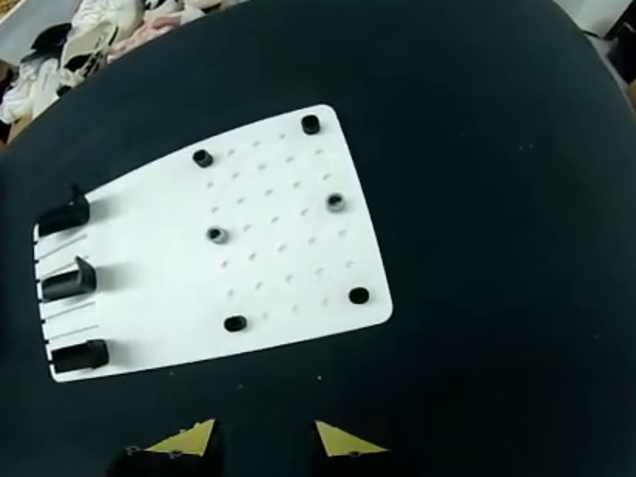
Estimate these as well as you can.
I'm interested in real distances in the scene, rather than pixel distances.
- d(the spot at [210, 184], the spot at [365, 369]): 7 in
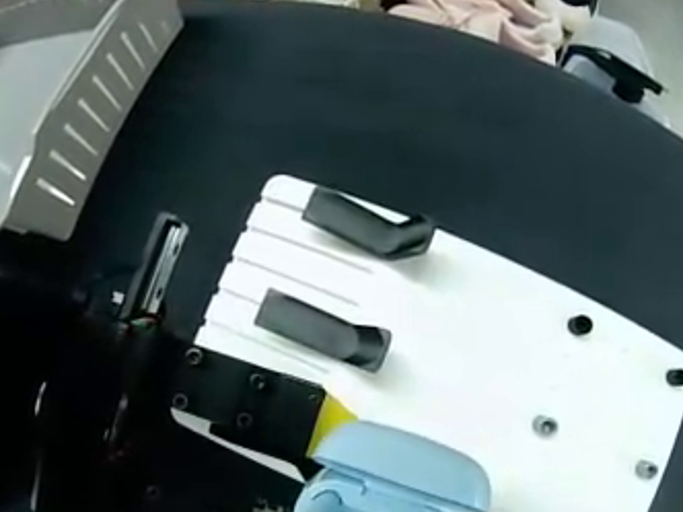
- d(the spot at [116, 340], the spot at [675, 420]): 12 in
